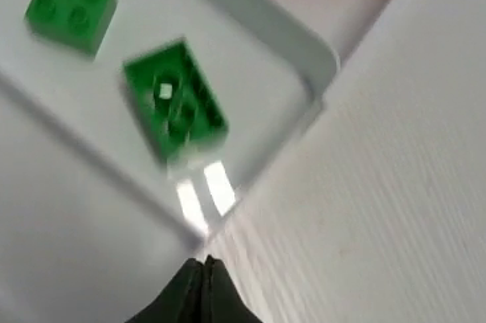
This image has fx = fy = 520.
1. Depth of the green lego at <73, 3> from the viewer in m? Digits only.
0.245
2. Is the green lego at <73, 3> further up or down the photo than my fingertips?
up
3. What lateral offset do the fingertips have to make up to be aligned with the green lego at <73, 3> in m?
left: 0.067
